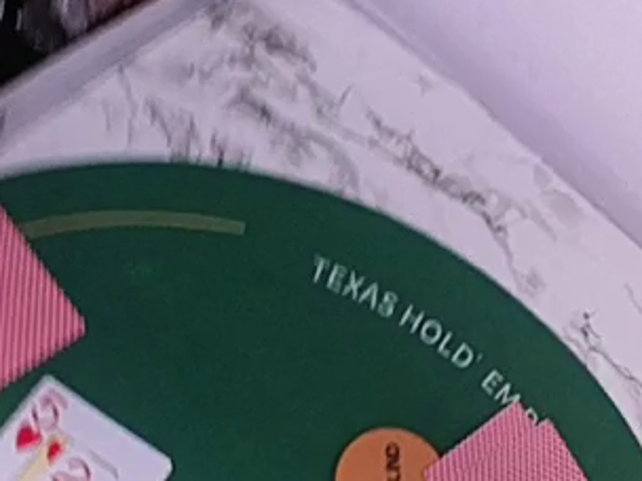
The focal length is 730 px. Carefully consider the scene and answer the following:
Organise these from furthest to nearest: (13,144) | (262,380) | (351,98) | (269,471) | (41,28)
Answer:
(351,98)
(41,28)
(13,144)
(262,380)
(269,471)

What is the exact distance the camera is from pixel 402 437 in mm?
297

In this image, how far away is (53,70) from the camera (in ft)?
1.084

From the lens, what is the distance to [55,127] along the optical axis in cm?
34.9

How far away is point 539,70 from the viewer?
0.413 meters

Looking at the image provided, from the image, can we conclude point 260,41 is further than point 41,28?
Yes

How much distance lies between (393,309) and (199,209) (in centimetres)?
10.2

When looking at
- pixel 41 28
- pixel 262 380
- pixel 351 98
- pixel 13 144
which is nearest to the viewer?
pixel 262 380

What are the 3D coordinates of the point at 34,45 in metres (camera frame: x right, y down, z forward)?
(-0.153, -0.106, 0.362)

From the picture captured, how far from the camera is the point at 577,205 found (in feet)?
1.331

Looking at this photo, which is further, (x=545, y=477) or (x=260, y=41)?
(x=260, y=41)

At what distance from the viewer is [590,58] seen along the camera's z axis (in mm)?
385

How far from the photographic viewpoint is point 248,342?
30.9 cm

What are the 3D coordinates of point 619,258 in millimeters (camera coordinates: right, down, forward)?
(171, 10, 393)

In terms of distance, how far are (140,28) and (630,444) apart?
0.333 meters

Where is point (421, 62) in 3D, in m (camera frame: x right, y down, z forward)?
(0.063, -0.111, 0.441)

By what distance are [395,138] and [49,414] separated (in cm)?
23.4

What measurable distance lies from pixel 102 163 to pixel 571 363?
0.820 ft

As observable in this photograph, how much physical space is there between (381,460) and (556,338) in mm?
117

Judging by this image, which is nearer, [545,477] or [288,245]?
[545,477]

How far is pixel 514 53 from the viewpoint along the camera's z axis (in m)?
0.419

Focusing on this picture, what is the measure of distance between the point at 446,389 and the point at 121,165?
7.34 inches

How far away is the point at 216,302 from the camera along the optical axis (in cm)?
31.5
